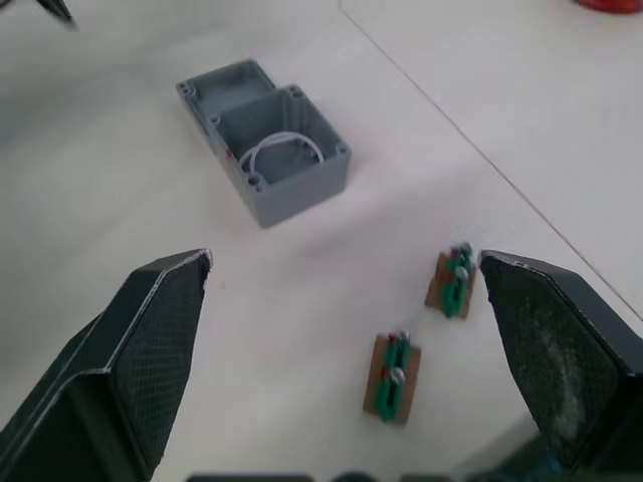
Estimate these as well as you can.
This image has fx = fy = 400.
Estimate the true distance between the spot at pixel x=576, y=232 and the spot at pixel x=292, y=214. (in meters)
0.194
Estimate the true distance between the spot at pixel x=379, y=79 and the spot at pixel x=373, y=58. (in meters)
0.030
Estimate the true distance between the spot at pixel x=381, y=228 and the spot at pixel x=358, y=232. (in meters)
0.016
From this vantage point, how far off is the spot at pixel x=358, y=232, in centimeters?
26.9
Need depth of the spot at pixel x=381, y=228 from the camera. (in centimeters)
27.1
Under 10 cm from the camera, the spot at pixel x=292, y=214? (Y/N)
N
